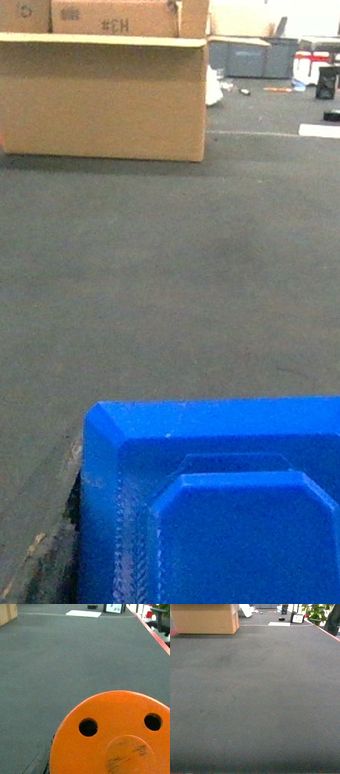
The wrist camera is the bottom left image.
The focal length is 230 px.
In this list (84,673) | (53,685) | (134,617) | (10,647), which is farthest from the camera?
(134,617)

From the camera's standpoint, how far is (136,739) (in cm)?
7.0

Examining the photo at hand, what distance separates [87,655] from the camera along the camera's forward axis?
2.832 ft

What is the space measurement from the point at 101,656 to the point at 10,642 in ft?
1.278

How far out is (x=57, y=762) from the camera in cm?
7.0

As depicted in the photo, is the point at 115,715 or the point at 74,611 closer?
the point at 115,715

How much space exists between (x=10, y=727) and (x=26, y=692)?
14.8 centimetres

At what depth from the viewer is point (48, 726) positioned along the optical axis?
1.555ft

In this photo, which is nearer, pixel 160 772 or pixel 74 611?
pixel 160 772

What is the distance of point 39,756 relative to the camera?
0.246 ft

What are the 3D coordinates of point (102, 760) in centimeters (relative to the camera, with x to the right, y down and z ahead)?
(0.5, 2.1, 6.9)

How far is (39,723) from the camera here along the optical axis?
0.481m

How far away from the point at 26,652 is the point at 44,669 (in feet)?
0.557

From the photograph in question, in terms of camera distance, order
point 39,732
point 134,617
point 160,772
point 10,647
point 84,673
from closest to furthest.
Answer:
point 160,772, point 39,732, point 84,673, point 10,647, point 134,617

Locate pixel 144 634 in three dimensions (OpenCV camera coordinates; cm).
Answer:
(29.0, -26.8, 114.6)

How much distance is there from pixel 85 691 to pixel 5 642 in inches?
20.13

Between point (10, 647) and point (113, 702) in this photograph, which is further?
point (10, 647)

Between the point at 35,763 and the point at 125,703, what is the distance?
0.034 meters

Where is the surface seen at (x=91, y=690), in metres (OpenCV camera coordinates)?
(0.018, 0.004, 0.627)

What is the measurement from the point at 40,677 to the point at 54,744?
24.68 inches

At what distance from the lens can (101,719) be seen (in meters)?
0.071

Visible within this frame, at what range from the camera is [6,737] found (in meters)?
0.440

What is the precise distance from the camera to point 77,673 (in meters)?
0.722
